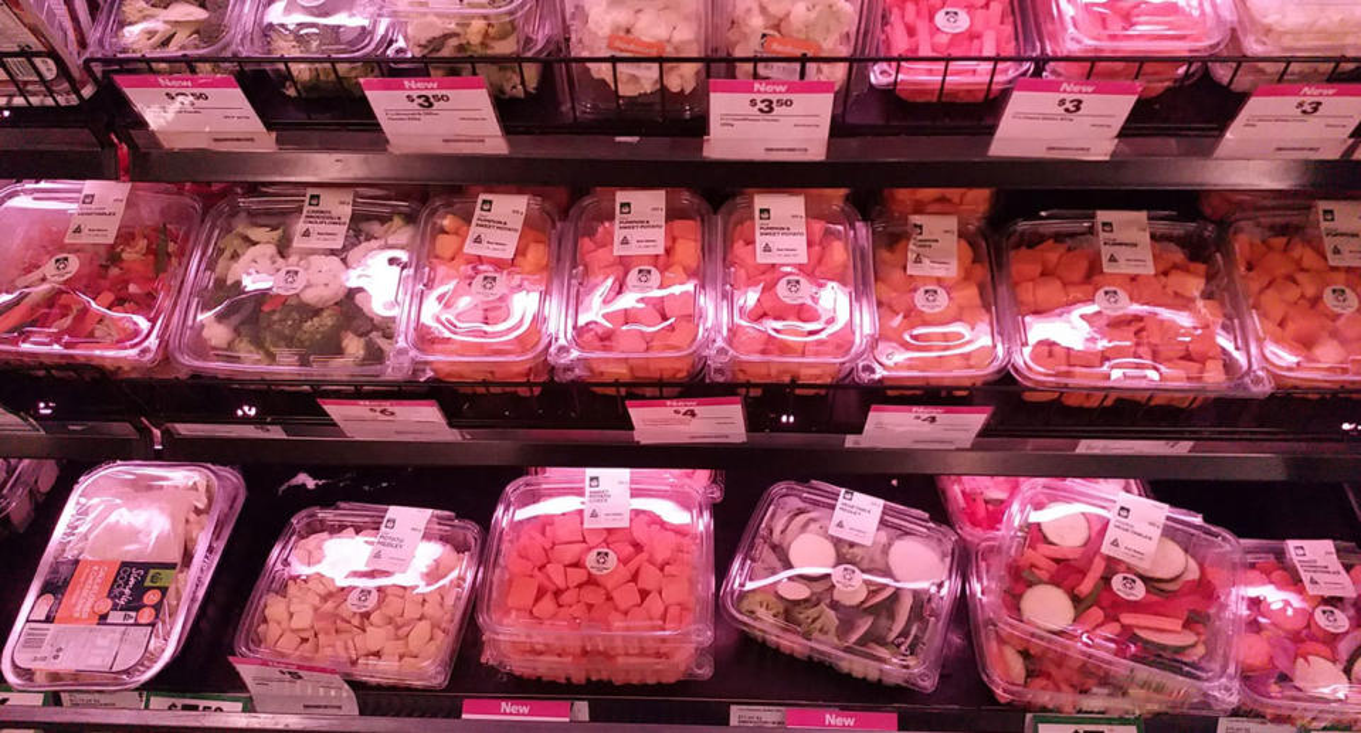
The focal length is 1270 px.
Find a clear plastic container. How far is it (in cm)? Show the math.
Pixel: (1117, 603)
Edges: (998, 549), (1236, 659)
Size in pixels = sqrt((1236 - 998)**2 + (659 - 549)**2) = 262 px
Real size ~ 21.2 cm
Distance = focal length * real size / size in pixels = 1270 * 21.2 / 262 = 102.8 cm
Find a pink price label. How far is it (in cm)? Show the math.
Pixel: (839, 719)
Edges: (784, 716), (896, 722)
Size in pixels = sqrt((896 - 784)**2 + (722 - 716)**2) = 112 px
Real size ~ 9.2 cm
Distance = focal length * real size / size in pixels = 1270 * 9.2 / 112 = 104.3 cm
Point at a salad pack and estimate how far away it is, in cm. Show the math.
Pixel: (366, 594)
Edges: (241, 617), (474, 580)
Size in pixels = sqrt((474 - 241)**2 + (617 - 580)**2) = 236 px
Real size ~ 19.8 cm
Distance = focal length * real size / size in pixels = 1270 * 19.8 / 236 = 106.6 cm
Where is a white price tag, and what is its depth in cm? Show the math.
Pixel: (196, 111)
Edges: (114, 80), (272, 136)
Size in pixels = sqrt((272 - 114)**2 + (136 - 80)**2) = 168 px
Real size ~ 10.8 cm
Distance = focal length * real size / size in pixels = 1270 * 10.8 / 168 = 81.6 cm
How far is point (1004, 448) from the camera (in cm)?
93.5
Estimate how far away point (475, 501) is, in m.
1.17
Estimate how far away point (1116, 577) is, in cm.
103.1
